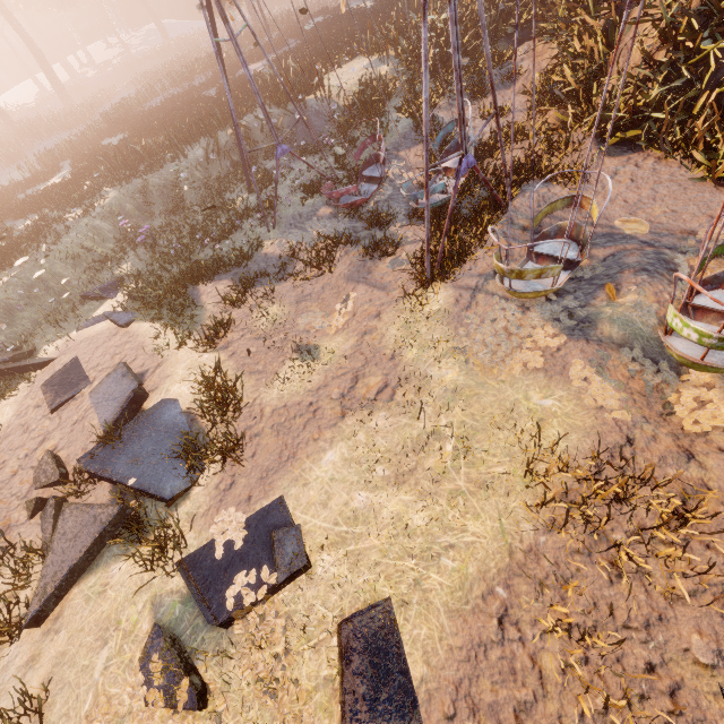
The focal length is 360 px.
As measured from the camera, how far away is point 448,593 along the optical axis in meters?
3.98

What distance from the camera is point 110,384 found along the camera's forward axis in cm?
829

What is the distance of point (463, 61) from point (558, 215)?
7.82 meters

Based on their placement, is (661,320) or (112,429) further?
(112,429)

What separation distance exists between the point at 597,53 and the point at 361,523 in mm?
11128

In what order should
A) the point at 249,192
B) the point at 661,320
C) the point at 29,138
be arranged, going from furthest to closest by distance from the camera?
1. the point at 29,138
2. the point at 249,192
3. the point at 661,320

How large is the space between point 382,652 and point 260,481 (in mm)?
2792

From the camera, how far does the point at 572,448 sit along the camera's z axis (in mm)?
4574

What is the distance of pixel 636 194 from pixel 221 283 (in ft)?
32.0

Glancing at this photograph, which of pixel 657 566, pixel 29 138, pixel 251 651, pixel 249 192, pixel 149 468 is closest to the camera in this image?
pixel 657 566

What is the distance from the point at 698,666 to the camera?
10.3 ft

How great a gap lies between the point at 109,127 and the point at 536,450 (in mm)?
36860

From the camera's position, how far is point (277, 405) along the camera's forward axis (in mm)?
6461

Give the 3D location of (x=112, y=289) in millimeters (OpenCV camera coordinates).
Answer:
(-7957, -2327, 11547)

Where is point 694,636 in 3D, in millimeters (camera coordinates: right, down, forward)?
(2977, 2460, 3246)

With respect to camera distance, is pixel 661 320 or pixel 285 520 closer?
pixel 285 520

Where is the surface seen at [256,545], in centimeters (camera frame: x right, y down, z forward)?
(-143, 249, 490)

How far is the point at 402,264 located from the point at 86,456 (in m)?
7.31

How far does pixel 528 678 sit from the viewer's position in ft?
11.1

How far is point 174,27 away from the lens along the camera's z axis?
73562 mm

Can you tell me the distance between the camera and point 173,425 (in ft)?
22.4

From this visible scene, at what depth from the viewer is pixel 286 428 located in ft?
19.9

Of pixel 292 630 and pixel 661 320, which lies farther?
pixel 661 320
